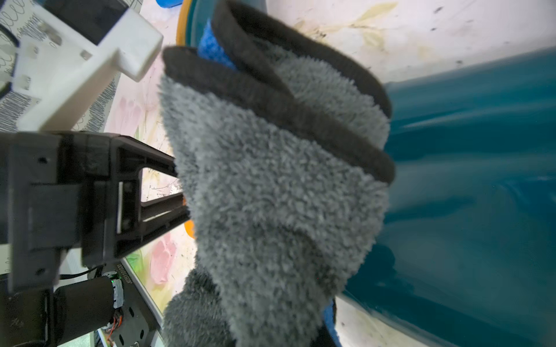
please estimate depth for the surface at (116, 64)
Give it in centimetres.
11.9

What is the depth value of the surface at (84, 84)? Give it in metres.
0.109

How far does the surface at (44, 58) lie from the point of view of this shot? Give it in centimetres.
10.1

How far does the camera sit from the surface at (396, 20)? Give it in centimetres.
16.0

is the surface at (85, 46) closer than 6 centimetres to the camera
No

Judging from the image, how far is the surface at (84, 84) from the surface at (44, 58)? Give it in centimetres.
1.8

